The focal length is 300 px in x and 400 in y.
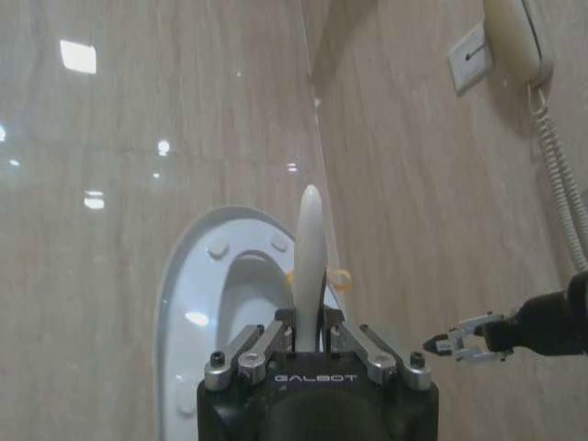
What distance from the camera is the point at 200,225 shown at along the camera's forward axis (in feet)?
1.96

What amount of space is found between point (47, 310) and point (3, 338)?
0.224 ft

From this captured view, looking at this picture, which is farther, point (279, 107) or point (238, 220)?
point (279, 107)

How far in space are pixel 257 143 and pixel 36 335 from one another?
669 mm

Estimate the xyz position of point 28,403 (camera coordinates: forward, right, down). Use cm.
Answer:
(54.4, -49.2, 24.2)

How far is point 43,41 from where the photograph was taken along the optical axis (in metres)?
0.75

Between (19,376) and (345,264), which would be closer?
(19,376)

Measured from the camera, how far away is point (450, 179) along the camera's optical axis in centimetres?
70.8

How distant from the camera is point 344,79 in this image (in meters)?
1.05

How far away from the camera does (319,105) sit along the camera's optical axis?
118.7cm

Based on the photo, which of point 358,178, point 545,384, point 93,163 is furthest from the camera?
point 358,178

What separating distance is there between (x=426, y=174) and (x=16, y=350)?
93.9 cm

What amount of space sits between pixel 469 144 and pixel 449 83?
132 mm

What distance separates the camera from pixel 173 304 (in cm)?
48.1

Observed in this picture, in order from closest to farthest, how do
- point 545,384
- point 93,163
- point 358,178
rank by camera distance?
point 545,384
point 93,163
point 358,178

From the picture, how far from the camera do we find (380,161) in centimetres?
90.4

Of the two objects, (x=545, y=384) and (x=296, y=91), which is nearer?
(x=545, y=384)

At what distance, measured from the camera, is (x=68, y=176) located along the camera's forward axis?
688mm

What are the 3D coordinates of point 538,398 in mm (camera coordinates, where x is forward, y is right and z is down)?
(554, 466, 242)

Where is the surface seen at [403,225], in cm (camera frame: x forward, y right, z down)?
(82.9, 30.7, -0.6)

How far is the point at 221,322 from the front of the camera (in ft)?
1.68

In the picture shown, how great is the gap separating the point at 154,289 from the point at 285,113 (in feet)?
2.13

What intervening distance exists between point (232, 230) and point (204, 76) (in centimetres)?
55.9
